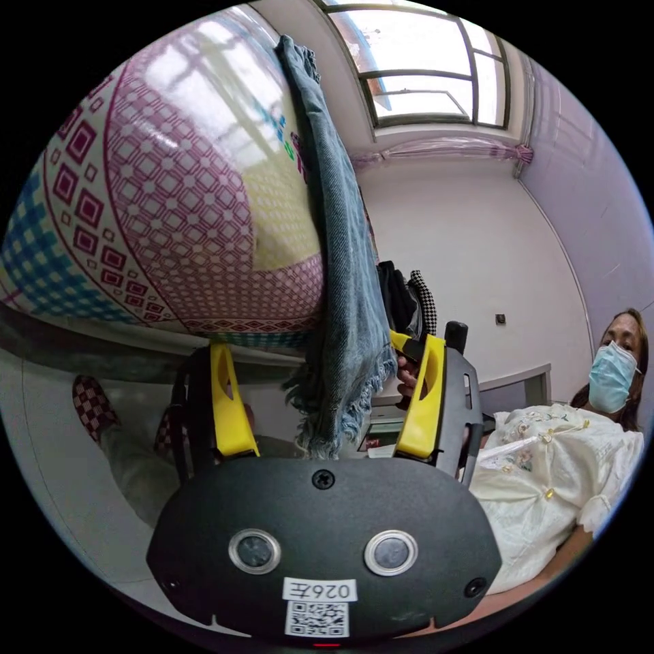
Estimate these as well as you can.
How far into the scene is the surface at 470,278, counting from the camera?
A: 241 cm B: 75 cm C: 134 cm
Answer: C
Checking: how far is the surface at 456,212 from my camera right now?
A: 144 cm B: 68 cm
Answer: A
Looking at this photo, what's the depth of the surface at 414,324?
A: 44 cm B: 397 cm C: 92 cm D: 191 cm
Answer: C
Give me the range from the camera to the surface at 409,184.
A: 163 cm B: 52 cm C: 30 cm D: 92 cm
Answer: A
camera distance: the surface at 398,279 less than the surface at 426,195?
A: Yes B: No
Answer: A
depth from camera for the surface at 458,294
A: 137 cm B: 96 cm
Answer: A
